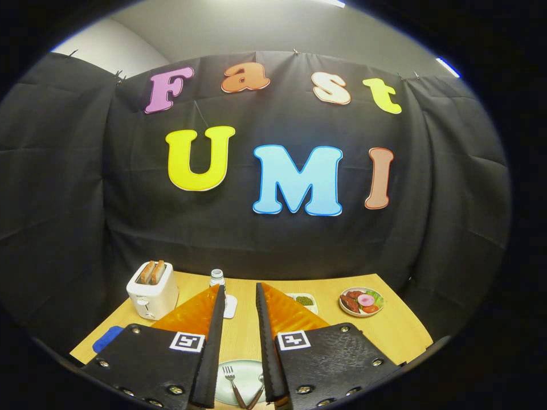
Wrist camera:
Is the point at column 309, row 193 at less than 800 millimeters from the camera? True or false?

true

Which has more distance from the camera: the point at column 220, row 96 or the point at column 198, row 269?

the point at column 198, row 269

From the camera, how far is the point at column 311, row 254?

roughly 542 millimeters

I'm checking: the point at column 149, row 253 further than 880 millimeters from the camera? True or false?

false

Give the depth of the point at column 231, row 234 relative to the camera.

roughly 520 millimeters

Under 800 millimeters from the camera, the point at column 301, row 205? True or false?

true

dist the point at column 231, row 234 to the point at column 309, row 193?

roughly 261 millimeters

